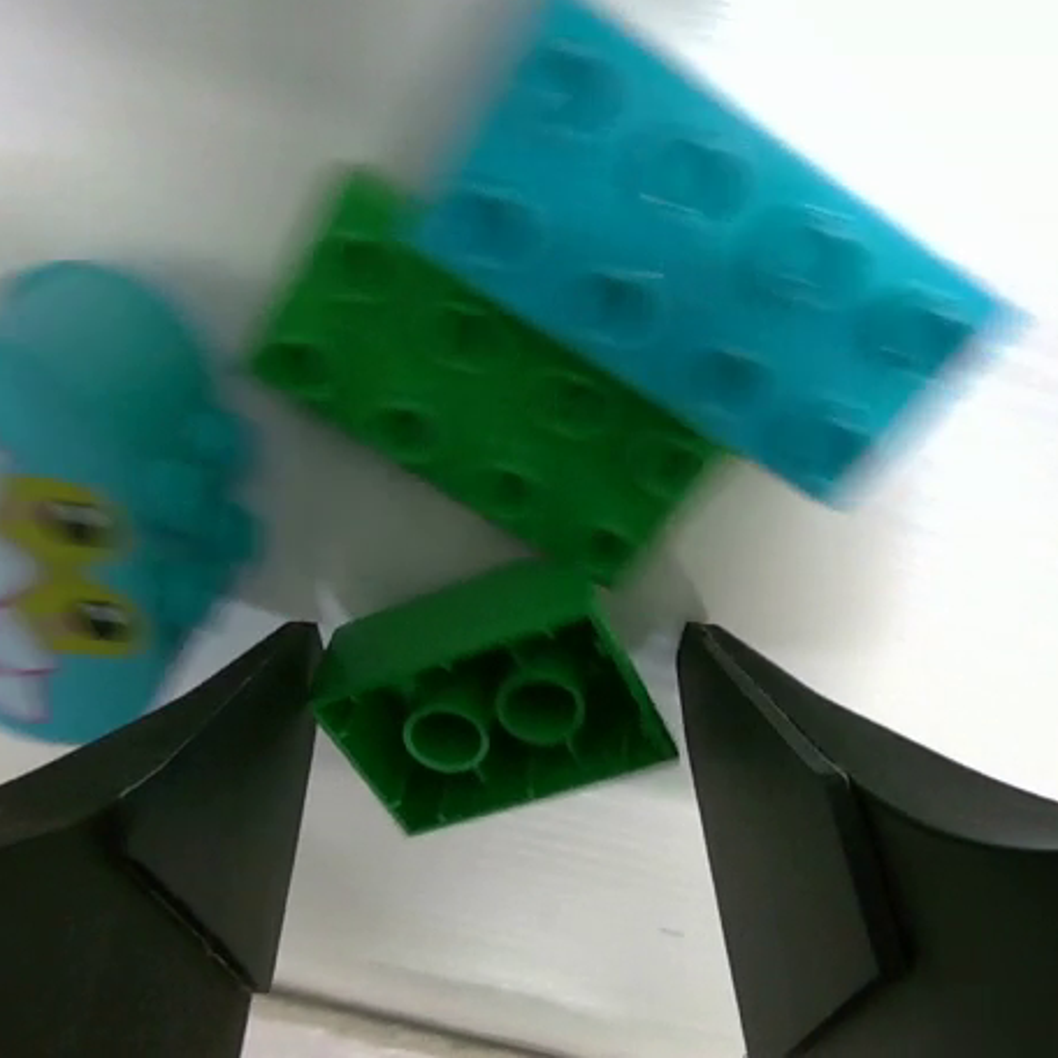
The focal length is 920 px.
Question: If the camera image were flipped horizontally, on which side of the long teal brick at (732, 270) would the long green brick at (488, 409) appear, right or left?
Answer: right

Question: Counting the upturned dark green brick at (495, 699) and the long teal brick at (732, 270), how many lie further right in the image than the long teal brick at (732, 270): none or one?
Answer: none

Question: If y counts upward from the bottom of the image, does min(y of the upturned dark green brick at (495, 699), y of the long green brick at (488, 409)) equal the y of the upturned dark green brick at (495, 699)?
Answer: yes

